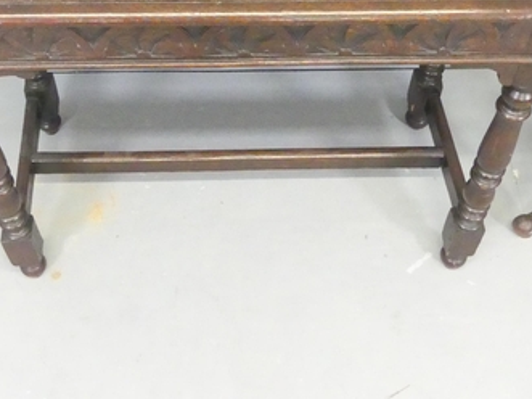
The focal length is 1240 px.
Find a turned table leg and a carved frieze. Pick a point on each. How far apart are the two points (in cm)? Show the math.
Turned table leg: at (486, 176), depth ≈ 184.7 cm
Carved frieze: at (216, 41), depth ≈ 160.5 cm
Gap across the image ≈ 44.3 cm
Depth gap = 184.7 - 160.5 = 24.2 cm
Distance = √(gap across the image² + depth gap²) = √(44.3² + 24.2²) = 50.5 cm
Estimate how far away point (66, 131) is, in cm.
222.0
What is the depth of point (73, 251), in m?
2.042
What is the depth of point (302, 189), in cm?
212.9
